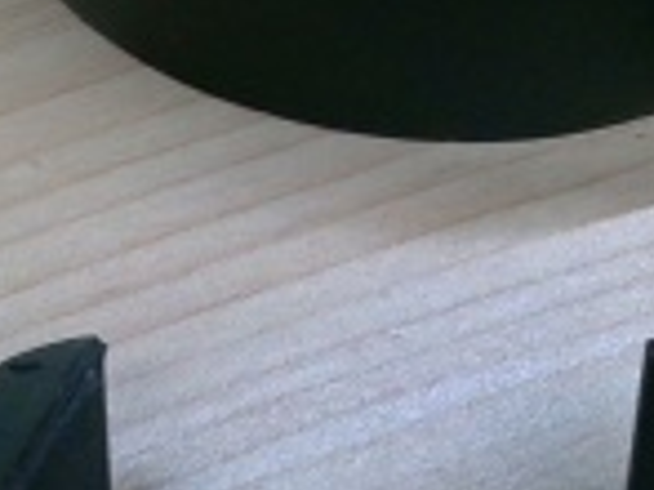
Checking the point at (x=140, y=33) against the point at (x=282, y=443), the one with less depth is the point at (x=282, y=443).
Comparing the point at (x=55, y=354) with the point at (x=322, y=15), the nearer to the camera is the point at (x=55, y=354).
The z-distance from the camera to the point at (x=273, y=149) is 5.3 inches.
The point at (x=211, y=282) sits 4.8 inches from the camera.
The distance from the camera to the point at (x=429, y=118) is 5.3 inches.
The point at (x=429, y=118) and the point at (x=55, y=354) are 2.6 inches apart.
